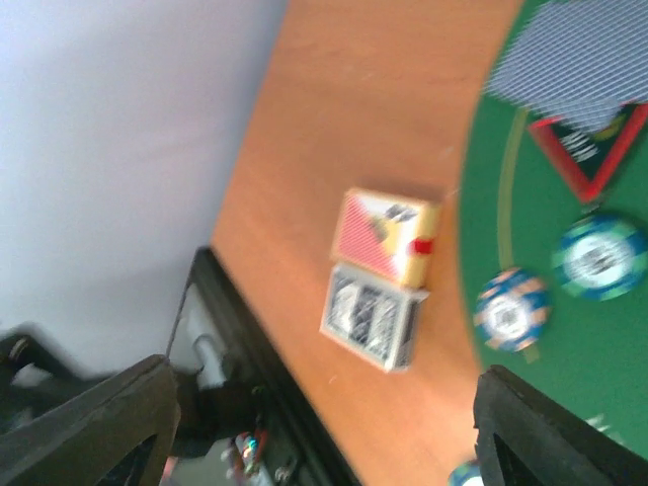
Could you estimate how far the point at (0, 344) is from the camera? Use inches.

8.8

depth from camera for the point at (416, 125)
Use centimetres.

32.7

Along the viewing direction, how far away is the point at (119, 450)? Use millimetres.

73

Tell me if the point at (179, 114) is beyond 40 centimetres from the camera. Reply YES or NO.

YES

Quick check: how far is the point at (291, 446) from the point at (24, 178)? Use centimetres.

46.7

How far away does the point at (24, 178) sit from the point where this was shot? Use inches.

19.9

